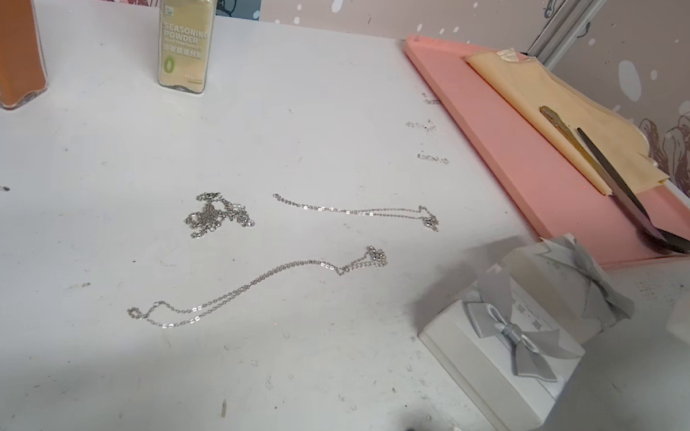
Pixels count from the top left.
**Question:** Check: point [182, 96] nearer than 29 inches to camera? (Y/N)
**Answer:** Y

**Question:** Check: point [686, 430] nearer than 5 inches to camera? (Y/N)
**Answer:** N

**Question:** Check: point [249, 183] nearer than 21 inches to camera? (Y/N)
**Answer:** Y

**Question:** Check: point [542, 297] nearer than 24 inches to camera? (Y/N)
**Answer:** Y

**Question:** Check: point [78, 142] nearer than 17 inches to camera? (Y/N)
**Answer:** Y

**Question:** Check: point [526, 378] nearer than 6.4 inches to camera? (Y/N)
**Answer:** N

